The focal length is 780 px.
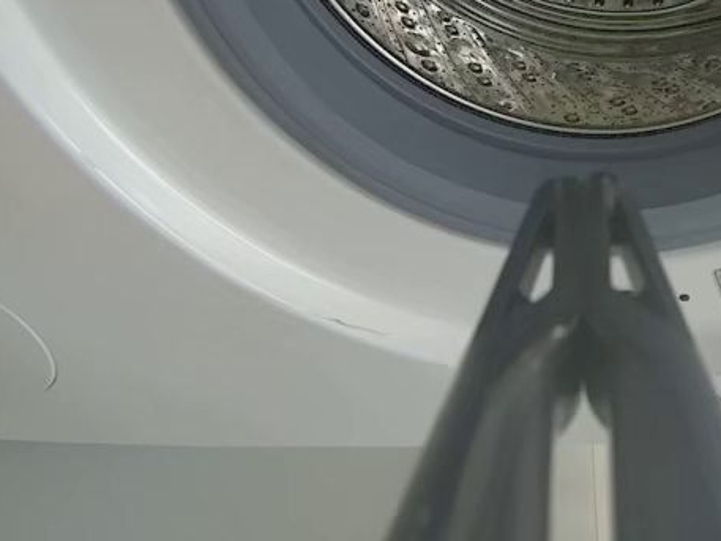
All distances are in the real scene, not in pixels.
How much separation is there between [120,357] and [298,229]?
146 mm

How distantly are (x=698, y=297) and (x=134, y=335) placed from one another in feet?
0.982

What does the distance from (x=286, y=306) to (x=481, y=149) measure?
12.4 centimetres

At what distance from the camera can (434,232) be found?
38.2 cm

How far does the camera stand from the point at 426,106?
397mm

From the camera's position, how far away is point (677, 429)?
2.68 inches

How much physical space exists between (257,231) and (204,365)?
9.7cm

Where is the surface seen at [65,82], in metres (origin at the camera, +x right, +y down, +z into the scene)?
(-0.126, -0.084, 0.382)

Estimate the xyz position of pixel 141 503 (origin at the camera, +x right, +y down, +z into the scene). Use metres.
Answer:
(-0.175, 0.193, 0.767)

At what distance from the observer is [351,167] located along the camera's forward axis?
1.205ft

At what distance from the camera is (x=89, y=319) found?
1.563ft

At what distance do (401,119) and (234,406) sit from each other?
7.96 inches

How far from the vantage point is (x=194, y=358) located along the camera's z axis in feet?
1.555

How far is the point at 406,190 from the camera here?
1.212 ft

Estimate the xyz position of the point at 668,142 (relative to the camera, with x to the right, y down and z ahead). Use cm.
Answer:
(15.2, -6.2, 36.8)

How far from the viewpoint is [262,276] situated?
0.434 metres

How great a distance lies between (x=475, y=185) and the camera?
37.9 centimetres
